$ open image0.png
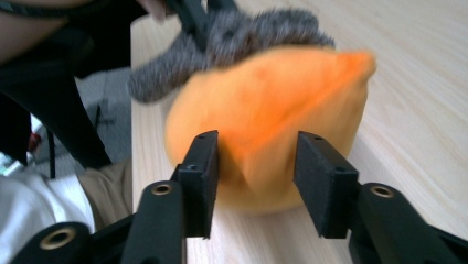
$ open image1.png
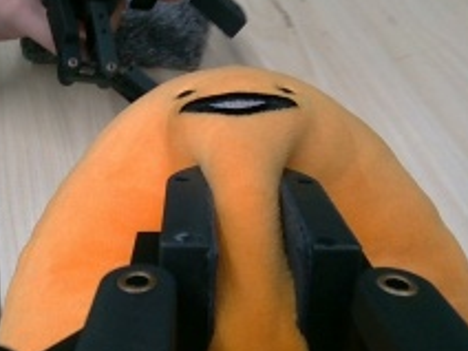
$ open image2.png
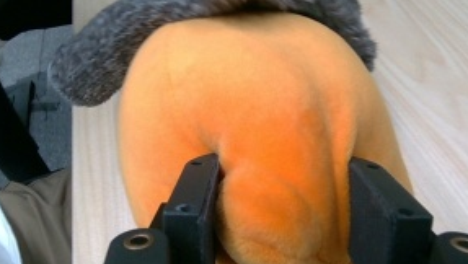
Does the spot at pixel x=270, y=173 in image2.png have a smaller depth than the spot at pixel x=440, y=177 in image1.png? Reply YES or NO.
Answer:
YES.
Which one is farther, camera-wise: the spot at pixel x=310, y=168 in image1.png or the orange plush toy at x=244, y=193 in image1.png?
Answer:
spot at pixel x=310, y=168 in image1.png
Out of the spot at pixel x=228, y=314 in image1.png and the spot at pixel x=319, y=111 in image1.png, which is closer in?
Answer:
spot at pixel x=228, y=314 in image1.png
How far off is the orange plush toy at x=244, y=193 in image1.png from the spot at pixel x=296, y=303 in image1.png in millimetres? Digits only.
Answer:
24
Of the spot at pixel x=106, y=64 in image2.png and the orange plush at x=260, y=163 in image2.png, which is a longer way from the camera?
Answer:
spot at pixel x=106, y=64 in image2.png
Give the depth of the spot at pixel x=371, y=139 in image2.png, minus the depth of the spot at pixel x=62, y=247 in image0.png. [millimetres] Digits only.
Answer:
59
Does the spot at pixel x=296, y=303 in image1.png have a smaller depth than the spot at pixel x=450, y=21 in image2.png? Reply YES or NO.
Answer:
YES.
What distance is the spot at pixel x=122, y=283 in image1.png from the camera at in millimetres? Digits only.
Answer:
69
